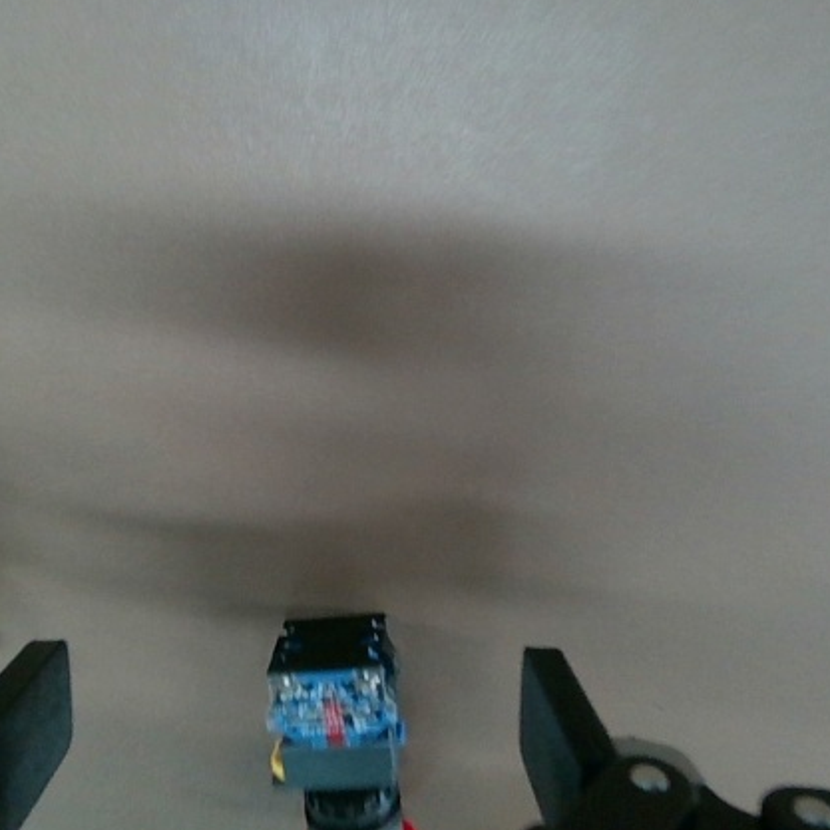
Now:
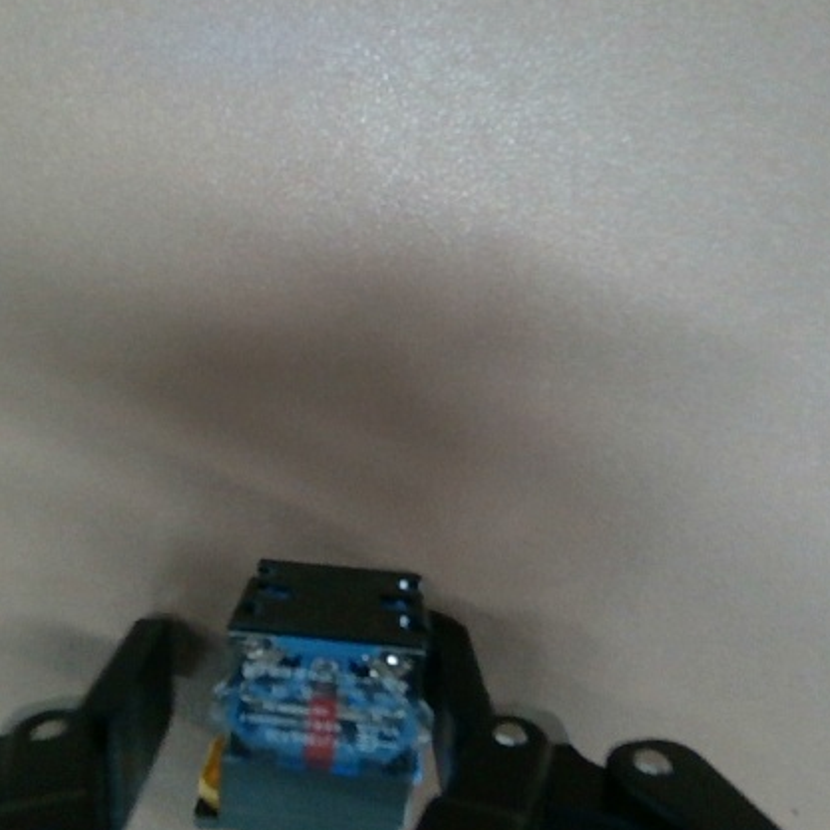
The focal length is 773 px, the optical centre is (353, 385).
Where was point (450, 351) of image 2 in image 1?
[350, 475]
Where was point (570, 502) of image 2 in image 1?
[452, 547]
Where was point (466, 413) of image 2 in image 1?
[371, 509]
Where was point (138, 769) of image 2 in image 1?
on the gripper
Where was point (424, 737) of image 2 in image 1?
[395, 719]
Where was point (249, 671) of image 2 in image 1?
[284, 697]
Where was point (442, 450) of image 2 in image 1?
[364, 534]
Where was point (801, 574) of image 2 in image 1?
[612, 557]
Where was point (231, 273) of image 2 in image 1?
[207, 462]
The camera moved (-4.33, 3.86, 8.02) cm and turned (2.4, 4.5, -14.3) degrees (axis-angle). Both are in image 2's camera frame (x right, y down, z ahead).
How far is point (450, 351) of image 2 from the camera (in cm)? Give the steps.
In image 1: (350, 475)
Lens distortion: small
Corrected for the turn = (350, 475) rotated by (-2.4, -4.5, 14.3) degrees = (263, 497)
Shift in x = 263 - 450 = -187 px
Pixels from centre = 263 - 353 = -90 px
Depth = (focal length * move right - pixels from centre * move ahead) / shift = (773 * (-4.33) - (-90) * 8.02) / (-187) = (-3347.09 - (-721.8)) / (-187) = -2625.29 / (-187) = 14.0 cm
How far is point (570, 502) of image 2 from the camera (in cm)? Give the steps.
In image 1: (452, 547)
Lens distortion: small
Corrected for the turn = (452, 547) rotated by (-2.4, -4.5, 14.3) degrees = (345, 592)
Shift in x = 345 - 570 = -225 px
Pixels from centre = 345 - 353 = -8 px
Depth = (focal length * move right - pixels from centre * move ahead) / shift = (773 * (-4.33) - (-8) * 8.02) / (-225) = (-3347.09 - (-64.16)) / (-225) = -3282.93 / (-225) = 14.6 cm
